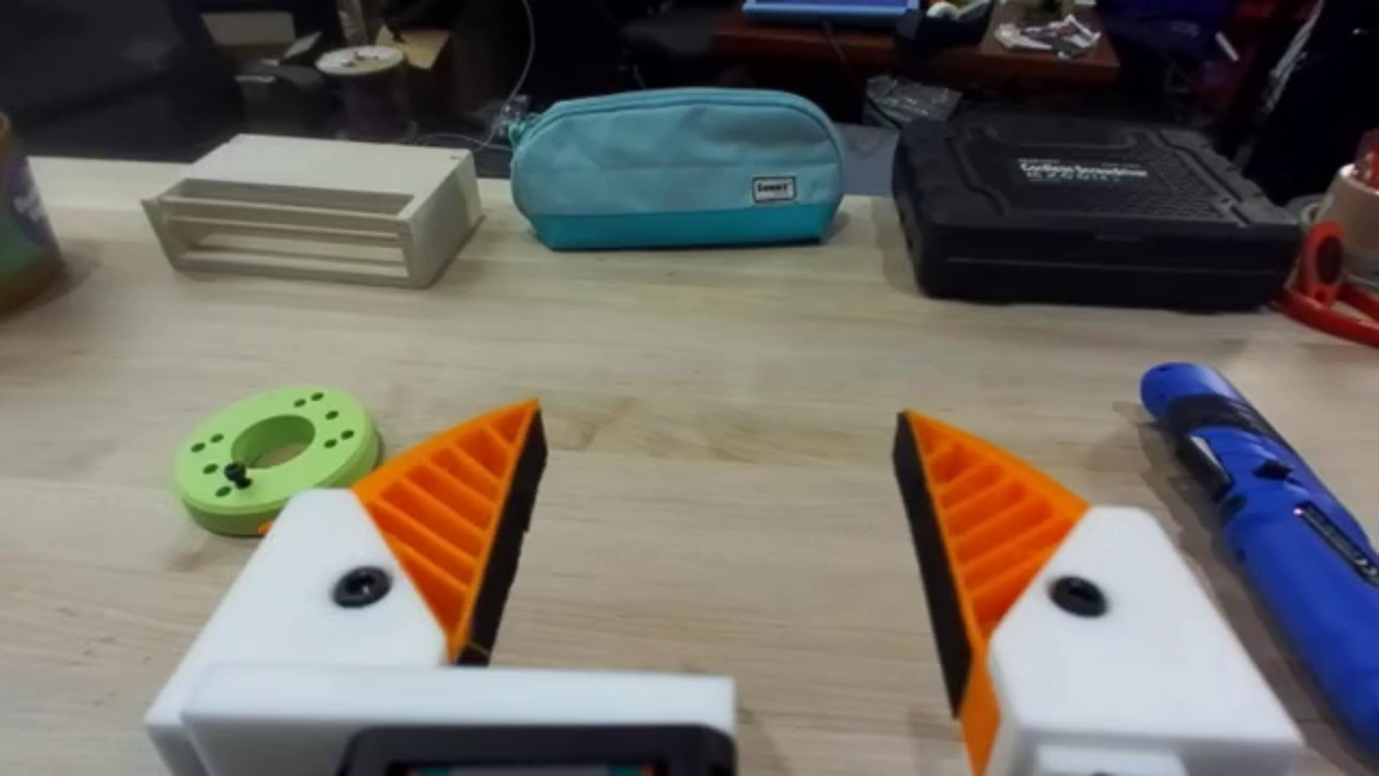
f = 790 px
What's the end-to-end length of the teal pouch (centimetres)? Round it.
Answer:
24 cm
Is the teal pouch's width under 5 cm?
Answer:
Nope
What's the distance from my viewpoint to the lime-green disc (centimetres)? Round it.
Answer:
40 cm
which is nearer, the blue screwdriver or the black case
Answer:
The blue screwdriver
